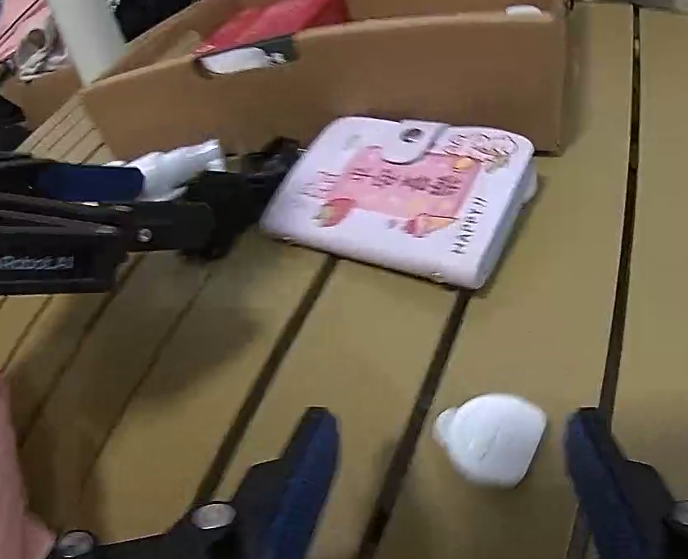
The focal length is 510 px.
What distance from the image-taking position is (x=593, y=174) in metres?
0.208

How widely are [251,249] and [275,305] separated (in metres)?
0.041

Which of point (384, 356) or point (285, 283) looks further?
point (285, 283)

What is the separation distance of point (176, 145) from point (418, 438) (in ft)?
0.817

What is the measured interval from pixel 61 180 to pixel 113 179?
0.029 m

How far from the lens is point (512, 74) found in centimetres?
19.7

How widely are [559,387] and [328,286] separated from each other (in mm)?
99

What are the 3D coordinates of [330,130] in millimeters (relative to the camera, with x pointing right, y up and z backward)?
(-8, 73, -241)

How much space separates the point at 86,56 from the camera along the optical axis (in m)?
0.462

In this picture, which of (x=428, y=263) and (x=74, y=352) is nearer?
(x=428, y=263)

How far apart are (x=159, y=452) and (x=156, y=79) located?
8.29 inches

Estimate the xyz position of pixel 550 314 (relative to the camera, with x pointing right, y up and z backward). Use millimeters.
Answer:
(73, -12, -168)

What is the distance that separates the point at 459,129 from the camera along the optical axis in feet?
0.688

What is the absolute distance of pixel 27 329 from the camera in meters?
0.256

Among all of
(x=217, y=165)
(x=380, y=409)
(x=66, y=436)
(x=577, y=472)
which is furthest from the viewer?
(x=217, y=165)

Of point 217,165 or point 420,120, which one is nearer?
point 420,120

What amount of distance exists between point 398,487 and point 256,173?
0.162m

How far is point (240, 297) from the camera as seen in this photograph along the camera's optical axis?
21.6 cm

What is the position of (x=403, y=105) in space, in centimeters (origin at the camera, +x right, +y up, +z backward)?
(2.6, 8.4, -23.2)

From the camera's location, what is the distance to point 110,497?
0.167 m

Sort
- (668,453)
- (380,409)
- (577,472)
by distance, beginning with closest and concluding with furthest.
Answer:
(577,472)
(668,453)
(380,409)

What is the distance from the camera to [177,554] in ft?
0.232

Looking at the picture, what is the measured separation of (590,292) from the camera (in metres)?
0.168
